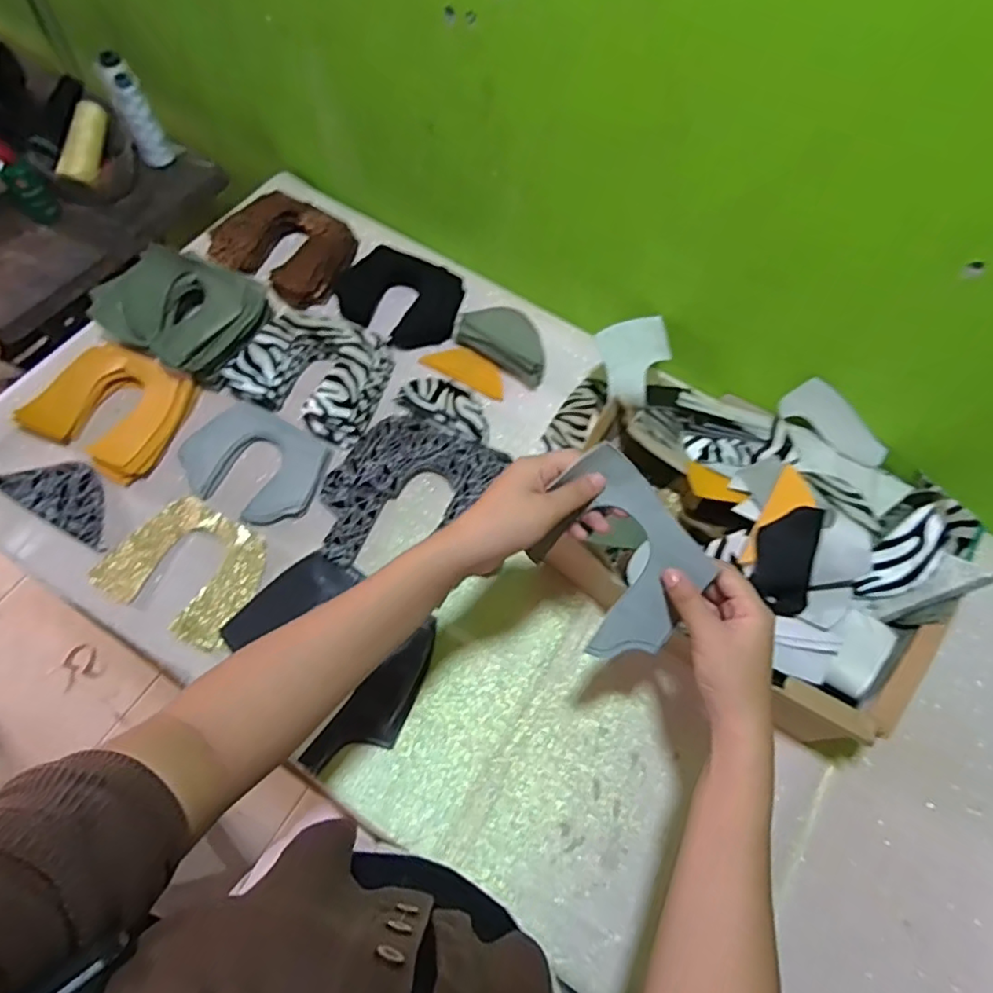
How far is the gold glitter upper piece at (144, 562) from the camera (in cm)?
61.6
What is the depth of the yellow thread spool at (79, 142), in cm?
80.1
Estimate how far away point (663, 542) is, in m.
0.416
